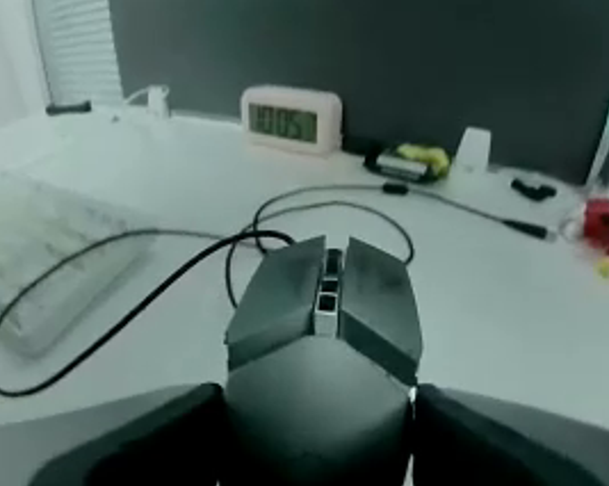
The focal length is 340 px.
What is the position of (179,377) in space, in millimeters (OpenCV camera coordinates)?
(-76, 83, 200)

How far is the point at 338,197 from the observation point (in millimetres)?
369

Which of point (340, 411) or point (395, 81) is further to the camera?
point (395, 81)

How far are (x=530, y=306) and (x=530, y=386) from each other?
7.4 cm

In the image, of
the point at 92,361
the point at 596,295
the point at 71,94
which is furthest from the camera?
the point at 71,94

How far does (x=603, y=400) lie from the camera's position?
0.17m

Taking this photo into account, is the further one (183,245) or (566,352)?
(183,245)

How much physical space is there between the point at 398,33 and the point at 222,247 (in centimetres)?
33.0

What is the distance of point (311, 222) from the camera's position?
0.33 meters

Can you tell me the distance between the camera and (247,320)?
4.26 inches

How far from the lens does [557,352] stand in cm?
20.8

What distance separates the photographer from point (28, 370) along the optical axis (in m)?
0.19

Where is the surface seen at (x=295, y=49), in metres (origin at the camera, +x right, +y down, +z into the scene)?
(-0.014, -0.270, 0.436)

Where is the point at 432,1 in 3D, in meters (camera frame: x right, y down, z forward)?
(0.150, -0.282, 0.332)

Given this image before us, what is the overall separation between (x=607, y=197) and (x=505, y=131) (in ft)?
0.52

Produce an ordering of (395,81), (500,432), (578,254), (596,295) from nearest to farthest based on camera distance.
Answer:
(500,432), (596,295), (578,254), (395,81)

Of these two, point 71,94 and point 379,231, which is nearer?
point 379,231

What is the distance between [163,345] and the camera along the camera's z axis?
21.8cm

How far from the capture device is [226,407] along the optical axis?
9.9 centimetres

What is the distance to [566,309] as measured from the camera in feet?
0.78

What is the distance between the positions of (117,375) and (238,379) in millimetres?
145

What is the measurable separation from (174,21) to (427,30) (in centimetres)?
40.6

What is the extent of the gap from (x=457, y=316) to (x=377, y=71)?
1.064 feet
